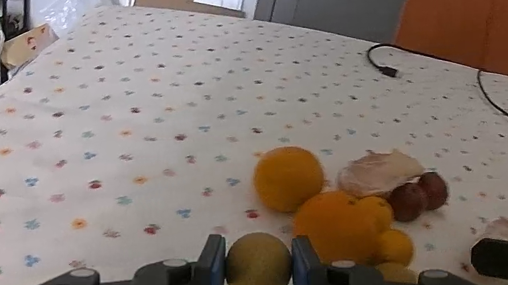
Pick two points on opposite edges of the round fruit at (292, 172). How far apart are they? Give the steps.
Real size: about 3.8 cm
Edges: (260, 197), (315, 156)
Size in pixels = sqrt((315 - 260)^2 + (197 - 156)^2) = 69 px
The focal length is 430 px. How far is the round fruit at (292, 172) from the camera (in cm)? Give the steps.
Depth = focal length * real size / size in pixels = 430 * 3.8 / 69 = 23.7 cm
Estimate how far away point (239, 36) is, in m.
0.48
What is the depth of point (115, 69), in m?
0.34
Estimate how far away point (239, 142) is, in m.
0.29
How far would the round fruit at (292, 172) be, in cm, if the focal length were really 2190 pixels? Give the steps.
Depth = focal length * real size / size in pixels = 2190 * 3.8 / 69 = 120.6 cm
